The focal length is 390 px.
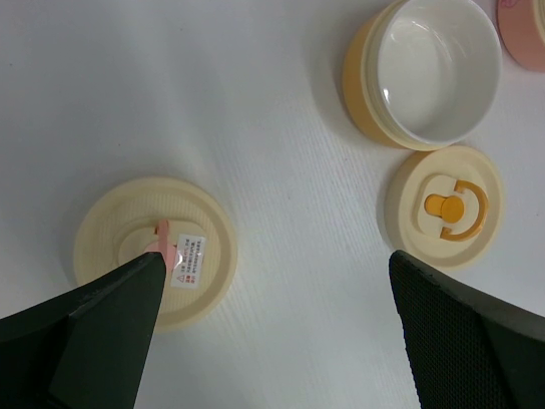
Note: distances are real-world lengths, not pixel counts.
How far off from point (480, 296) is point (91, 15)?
28.2cm

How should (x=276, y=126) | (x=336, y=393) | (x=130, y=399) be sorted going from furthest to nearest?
(x=336, y=393), (x=276, y=126), (x=130, y=399)

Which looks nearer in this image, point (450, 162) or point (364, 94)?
point (364, 94)

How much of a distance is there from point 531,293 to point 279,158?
314 millimetres

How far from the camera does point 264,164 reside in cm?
30.9

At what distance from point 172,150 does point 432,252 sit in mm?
241

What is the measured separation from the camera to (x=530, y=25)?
325 mm

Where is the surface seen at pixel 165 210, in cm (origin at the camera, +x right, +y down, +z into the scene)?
(-7.6, 0.4, 27.8)

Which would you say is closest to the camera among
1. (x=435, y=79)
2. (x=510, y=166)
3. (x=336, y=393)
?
(x=435, y=79)

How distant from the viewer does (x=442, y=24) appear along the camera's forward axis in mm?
311

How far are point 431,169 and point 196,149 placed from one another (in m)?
0.199

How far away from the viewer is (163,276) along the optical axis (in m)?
0.151

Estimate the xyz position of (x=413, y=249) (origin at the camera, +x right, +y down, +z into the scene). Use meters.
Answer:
(0.123, 0.039, 0.342)

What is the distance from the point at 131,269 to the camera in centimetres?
12.1

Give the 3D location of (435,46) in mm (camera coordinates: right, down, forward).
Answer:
(135, -131, 324)

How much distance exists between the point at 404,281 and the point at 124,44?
243 millimetres

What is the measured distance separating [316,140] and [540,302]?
0.311 metres

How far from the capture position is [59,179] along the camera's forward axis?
0.267 meters

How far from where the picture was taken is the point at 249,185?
307 mm

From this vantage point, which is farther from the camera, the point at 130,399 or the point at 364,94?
the point at 364,94

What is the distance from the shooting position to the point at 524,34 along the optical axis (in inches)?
13.17

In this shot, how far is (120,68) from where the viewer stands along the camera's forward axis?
0.271 meters

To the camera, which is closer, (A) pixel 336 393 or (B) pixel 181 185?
(B) pixel 181 185
